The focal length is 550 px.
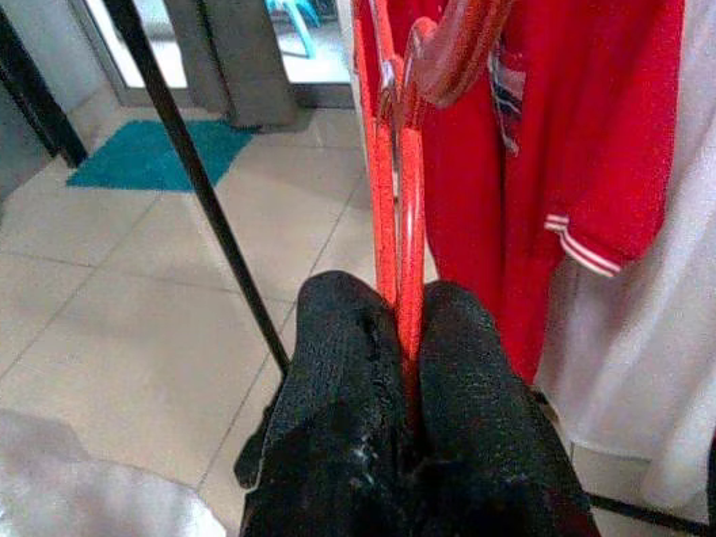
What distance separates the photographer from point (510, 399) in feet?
0.21

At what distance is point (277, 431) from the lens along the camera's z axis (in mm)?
63

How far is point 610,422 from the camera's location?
70.0cm

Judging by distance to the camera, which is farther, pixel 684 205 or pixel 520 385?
pixel 684 205

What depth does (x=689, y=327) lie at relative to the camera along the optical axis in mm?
469

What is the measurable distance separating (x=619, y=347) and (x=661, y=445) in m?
0.13

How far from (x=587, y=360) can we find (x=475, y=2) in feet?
2.09

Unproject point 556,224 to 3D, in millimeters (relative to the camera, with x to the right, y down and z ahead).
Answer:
(144, -32, 397)

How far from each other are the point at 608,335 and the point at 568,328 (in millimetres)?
67

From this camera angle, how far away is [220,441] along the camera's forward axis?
0.95 meters

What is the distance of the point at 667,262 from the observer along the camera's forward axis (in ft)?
1.46

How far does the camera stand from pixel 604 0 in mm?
295

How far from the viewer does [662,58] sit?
0.911ft

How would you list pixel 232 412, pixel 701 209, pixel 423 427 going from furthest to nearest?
pixel 232 412
pixel 701 209
pixel 423 427

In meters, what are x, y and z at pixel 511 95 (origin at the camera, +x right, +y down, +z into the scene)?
(0.113, -0.127, 0.396)

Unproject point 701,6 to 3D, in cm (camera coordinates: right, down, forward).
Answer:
(21.0, -16.1, 32.9)

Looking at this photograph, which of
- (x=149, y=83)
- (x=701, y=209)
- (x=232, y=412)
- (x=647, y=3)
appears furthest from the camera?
(x=232, y=412)

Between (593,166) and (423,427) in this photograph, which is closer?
(423,427)

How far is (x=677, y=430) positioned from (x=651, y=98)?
39.2 centimetres

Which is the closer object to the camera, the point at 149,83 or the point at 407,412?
the point at 407,412

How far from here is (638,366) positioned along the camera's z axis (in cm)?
56.4

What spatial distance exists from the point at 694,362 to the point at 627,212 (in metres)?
0.25

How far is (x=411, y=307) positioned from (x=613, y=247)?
30.2cm
